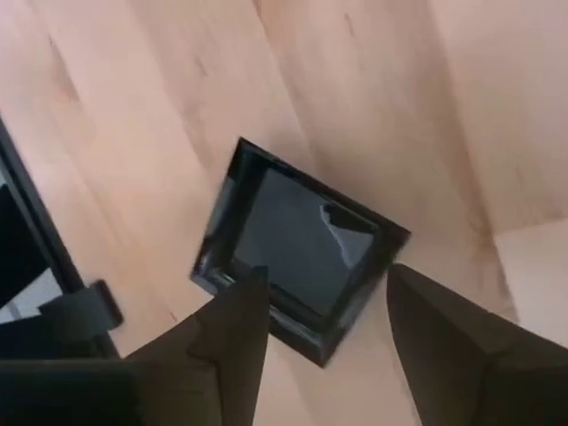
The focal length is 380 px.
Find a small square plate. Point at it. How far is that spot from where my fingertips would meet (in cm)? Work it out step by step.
Where the fingertips would meet: at (333, 281), depth ≈ 10.9 cm
Small square plate: at (298, 256), depth ≈ 14.0 cm
Forward = object depth - fingertip depth = 14.0 - 10.9 = 3.1 cm
Right of the fingertips ≈ -1.0 cm
Down from the fingertips ≈ -0.4 cm
Distance = √(forward² + right² + down²) = √(3.1² + (-1.0)² + (-0.4)²) = 3.3 cm
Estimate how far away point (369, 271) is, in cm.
13.0
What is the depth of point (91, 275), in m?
0.204
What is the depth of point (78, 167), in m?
0.184
